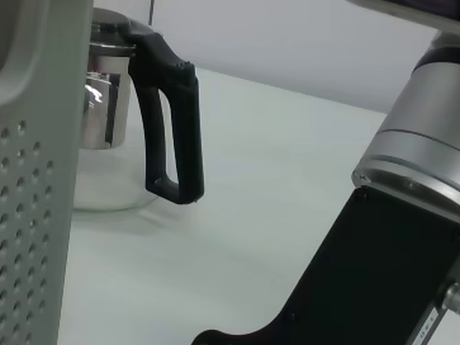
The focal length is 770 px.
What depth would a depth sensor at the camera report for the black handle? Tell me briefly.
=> I'd estimate 47.6cm.
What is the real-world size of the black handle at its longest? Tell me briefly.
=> About 10.8cm.
